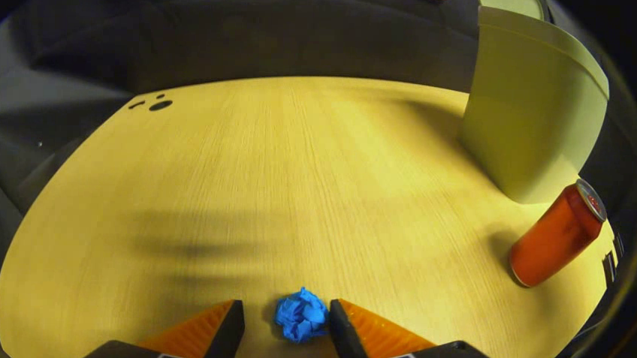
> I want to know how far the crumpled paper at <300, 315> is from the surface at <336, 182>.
162 mm
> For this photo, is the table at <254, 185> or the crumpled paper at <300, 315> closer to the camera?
The crumpled paper
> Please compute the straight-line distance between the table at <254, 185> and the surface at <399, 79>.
554 mm
